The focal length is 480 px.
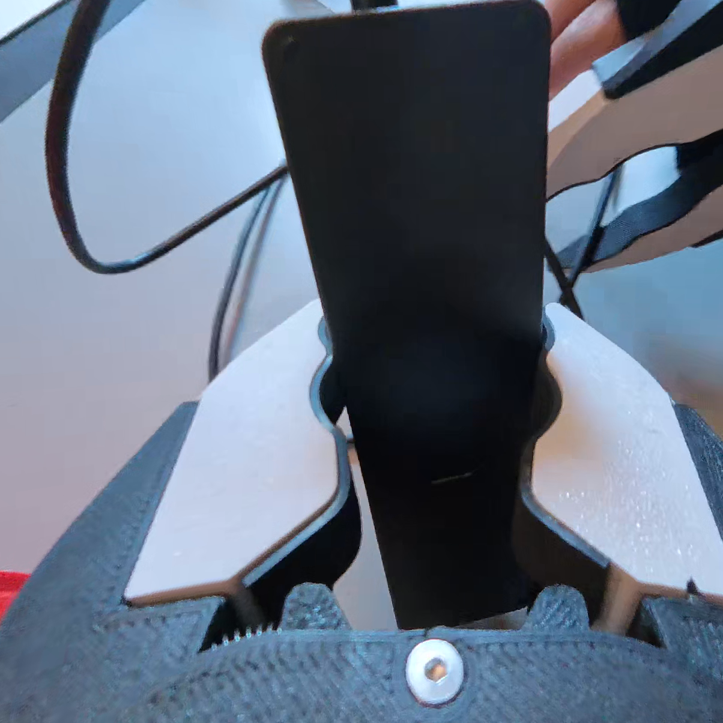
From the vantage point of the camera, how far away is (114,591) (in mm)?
68

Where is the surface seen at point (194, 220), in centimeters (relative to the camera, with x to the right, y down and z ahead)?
(-8.4, -7.5, 27.1)

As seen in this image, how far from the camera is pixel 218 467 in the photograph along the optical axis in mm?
83

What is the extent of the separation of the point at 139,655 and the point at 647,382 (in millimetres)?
90

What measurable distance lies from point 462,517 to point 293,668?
0.077m

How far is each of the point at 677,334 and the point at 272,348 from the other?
0.664 ft

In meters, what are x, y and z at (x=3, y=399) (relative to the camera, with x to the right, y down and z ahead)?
(-0.152, 0.016, 0.241)

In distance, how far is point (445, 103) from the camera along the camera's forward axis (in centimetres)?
7.6

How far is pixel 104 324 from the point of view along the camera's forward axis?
25.1 cm

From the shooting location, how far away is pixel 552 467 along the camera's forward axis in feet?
0.245

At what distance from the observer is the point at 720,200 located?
0.490 ft

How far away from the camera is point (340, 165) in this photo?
0.082 meters

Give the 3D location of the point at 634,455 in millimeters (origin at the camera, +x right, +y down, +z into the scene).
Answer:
(46, 16, 75)

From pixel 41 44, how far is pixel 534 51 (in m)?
0.382

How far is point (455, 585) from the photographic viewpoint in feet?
0.431

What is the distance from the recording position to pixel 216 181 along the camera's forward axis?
28.0 cm
